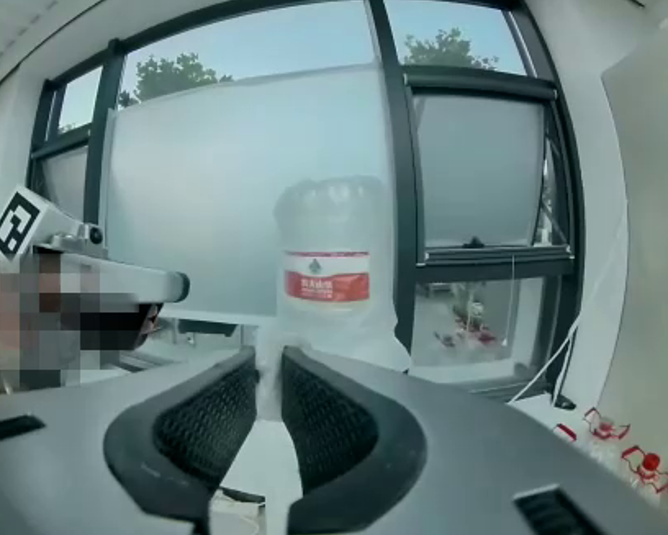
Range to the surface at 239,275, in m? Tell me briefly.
Seen from the camera, the surface at 239,275 lies at a depth of 1.106m.
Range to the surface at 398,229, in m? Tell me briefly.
Seen from the camera, the surface at 398,229 lies at a depth of 1.005m.
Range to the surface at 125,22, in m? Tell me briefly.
Seen from the camera, the surface at 125,22 lies at a depth of 0.706m.
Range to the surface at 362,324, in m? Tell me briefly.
Seen from the camera, the surface at 362,324 lies at a depth of 0.520m.
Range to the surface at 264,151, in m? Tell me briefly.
Seen from the camera, the surface at 264,151 lies at a depth of 1.012m.
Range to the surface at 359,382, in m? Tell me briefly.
Seen from the camera, the surface at 359,382 lies at a depth of 0.080m.
